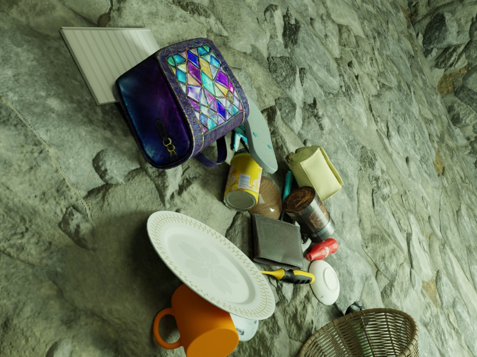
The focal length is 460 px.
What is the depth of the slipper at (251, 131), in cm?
95.9
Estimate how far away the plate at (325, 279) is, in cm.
102.9
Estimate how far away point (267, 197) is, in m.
0.962
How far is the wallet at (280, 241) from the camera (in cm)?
92.4
